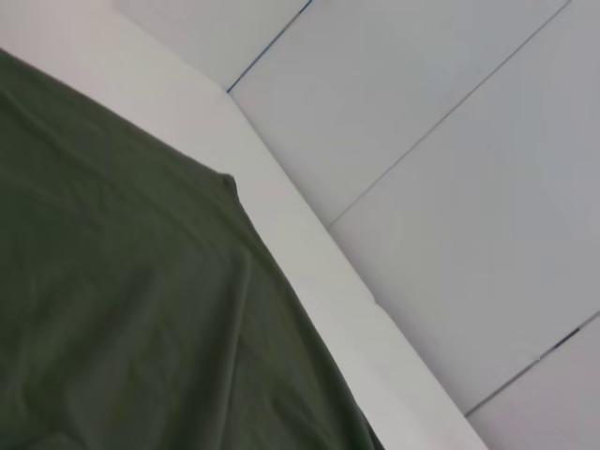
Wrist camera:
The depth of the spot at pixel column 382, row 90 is 42.4 inches.
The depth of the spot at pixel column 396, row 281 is 38.5 inches.
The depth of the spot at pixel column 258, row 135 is 46.0 inches.
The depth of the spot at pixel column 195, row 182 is 25.6 inches.
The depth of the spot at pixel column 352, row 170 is 42.2 inches.
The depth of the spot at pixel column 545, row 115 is 36.2 inches.
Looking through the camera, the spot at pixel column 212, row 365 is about 15.5 inches away.
